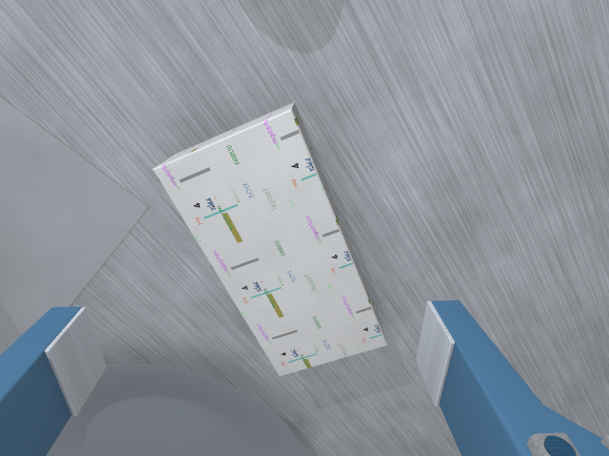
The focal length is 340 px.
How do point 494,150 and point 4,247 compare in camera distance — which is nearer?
point 494,150

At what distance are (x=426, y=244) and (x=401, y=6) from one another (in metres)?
0.140

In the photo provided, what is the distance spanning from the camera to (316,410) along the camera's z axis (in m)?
0.303

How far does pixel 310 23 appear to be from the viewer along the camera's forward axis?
6.97 inches

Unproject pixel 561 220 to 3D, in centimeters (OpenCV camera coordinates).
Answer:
(16.7, -0.5, 22.2)

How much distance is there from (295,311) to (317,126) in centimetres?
11.2

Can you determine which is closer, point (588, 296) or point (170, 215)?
point (170, 215)

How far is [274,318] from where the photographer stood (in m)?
0.215

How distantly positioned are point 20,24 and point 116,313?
0.189 metres

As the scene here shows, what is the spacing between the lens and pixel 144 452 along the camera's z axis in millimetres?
326

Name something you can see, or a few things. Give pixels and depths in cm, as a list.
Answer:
- box [276,240]: 19.2 cm

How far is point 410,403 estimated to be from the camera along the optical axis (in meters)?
0.297

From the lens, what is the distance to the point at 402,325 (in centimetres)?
26.1

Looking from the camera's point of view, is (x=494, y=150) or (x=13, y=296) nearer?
(x=494, y=150)

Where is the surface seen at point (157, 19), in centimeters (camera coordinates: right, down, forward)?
(-7.6, -10.8, 17.7)

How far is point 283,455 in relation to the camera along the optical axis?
1.009ft

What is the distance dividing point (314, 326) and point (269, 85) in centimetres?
14.6

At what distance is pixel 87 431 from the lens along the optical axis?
1.028ft
